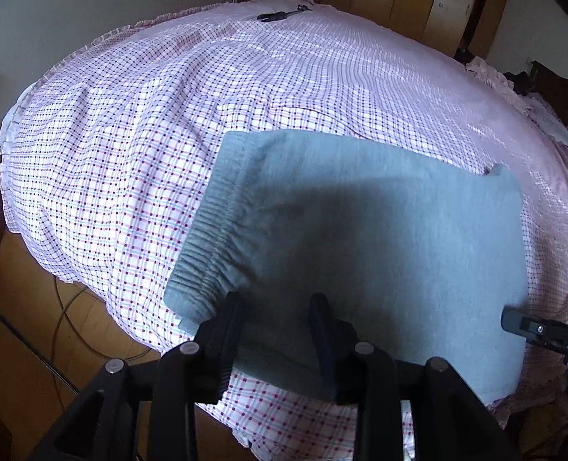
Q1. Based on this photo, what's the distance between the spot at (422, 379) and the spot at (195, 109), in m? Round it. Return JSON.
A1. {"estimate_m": 0.24}

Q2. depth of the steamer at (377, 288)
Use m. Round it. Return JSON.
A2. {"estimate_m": null}

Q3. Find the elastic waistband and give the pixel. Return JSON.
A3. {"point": [202, 251]}

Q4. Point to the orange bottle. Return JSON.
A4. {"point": null}

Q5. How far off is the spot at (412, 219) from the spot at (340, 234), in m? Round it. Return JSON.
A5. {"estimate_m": 0.06}

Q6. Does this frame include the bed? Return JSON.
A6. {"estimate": true}

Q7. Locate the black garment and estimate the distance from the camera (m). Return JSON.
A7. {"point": null, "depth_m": null}

